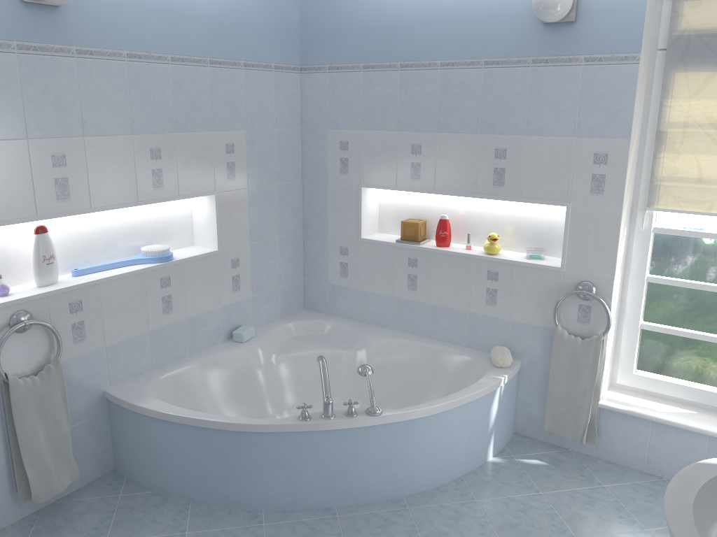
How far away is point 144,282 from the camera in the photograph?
124 inches

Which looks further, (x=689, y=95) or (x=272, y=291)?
(x=272, y=291)

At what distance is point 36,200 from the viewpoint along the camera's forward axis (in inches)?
103

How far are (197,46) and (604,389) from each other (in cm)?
278

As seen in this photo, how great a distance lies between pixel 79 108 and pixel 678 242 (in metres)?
2.88

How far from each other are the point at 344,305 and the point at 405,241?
0.66 meters

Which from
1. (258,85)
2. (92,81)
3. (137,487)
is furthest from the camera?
(258,85)

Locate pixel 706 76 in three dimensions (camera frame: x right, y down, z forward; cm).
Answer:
(158, -87, 282)

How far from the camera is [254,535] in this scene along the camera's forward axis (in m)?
2.70

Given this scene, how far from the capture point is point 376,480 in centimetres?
290

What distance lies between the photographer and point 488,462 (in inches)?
128

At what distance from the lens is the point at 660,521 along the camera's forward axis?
2.80 m

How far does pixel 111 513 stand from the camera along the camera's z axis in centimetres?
283

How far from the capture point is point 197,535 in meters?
2.69

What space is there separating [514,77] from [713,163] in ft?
3.34

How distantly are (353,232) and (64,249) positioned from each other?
5.49 feet

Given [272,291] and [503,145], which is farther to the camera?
[272,291]

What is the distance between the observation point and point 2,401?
264 cm

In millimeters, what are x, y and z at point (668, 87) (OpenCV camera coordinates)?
(1453, -852, 2911)

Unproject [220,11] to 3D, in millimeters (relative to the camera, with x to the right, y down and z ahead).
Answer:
(-730, -1366, 3295)

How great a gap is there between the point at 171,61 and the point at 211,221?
87 cm

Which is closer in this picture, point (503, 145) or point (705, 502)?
point (705, 502)

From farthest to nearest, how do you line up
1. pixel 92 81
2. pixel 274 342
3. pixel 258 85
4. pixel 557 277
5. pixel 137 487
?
pixel 274 342 > pixel 258 85 > pixel 557 277 > pixel 137 487 > pixel 92 81
